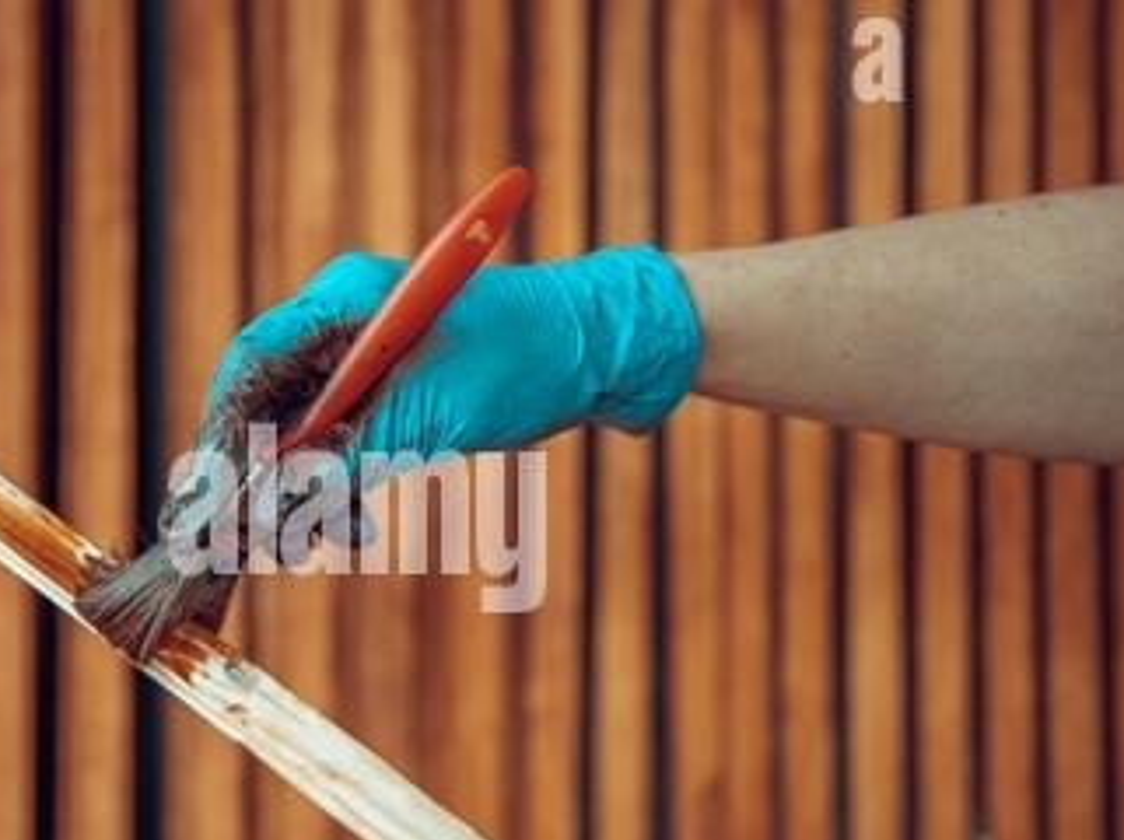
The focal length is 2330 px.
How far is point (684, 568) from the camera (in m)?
1.190
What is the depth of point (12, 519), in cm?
93.5
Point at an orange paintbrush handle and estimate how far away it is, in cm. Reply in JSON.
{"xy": [414, 302], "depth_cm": 87.9}
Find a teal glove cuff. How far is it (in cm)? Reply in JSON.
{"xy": [635, 334], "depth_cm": 101.5}
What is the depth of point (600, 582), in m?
1.192
